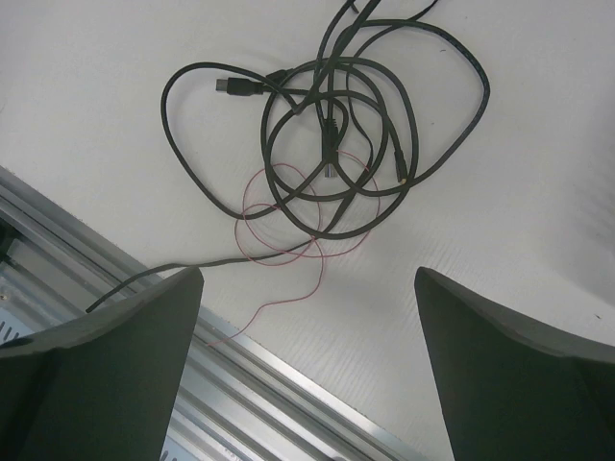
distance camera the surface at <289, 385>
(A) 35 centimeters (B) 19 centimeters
(A)
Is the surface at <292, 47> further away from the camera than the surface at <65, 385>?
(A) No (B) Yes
(B)
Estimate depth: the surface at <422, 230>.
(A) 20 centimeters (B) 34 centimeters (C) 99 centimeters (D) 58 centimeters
(B)
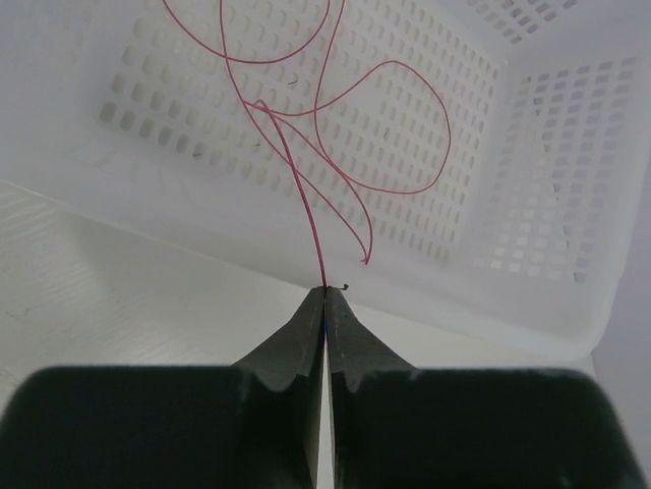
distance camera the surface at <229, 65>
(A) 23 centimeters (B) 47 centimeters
(A)
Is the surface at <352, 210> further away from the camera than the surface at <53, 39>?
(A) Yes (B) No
(A)
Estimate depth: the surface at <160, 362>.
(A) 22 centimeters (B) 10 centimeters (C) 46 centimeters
(A)
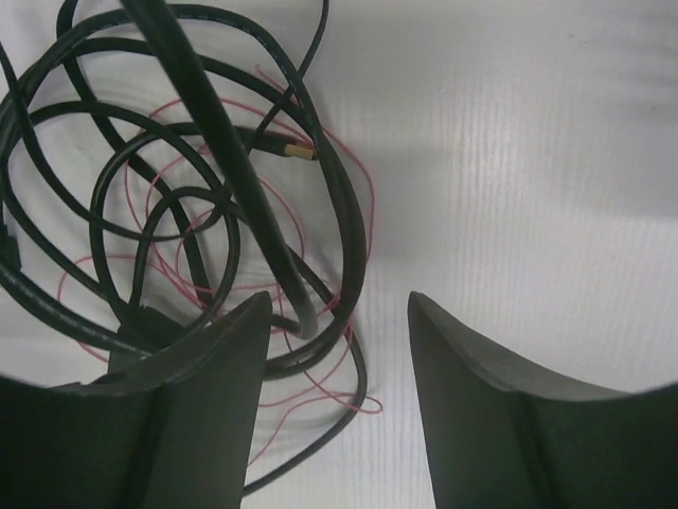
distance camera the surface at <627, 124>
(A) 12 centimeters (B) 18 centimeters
(B)
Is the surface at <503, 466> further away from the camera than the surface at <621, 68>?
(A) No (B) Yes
(A)
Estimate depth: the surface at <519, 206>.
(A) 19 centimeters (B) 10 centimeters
(A)
